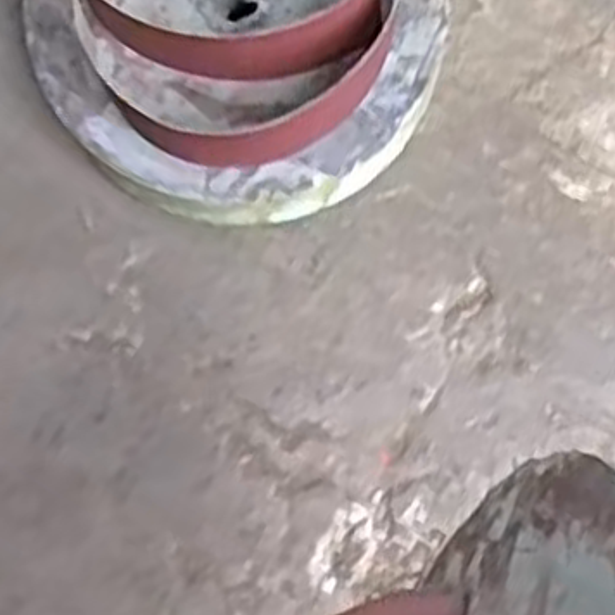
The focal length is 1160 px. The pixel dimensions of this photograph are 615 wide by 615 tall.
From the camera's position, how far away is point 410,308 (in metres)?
0.445

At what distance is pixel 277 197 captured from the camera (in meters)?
0.418

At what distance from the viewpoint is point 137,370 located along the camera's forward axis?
1.465 feet

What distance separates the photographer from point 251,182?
415 mm

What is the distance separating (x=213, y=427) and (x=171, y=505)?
32 mm

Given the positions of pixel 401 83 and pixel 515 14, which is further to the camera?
pixel 515 14

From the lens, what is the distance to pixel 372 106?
41.9 cm

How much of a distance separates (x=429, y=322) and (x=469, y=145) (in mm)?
73

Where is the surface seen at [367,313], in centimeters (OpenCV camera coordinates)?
(2.3, 0.2, 44.5)

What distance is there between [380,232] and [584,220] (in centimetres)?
8.0

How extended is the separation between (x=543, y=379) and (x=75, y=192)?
19.5 centimetres

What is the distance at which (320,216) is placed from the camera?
452 millimetres

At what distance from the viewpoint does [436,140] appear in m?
0.456

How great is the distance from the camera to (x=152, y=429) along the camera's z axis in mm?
441

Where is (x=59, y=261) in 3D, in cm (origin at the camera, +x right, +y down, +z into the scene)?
(-9.6, -1.8, 45.3)

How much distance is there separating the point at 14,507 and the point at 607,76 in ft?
0.935

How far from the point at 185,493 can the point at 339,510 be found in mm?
57

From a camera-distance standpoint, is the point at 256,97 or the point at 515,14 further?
the point at 515,14

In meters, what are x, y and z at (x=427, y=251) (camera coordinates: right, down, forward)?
(0.047, -0.022, 0.449)

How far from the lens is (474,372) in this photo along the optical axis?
441 millimetres
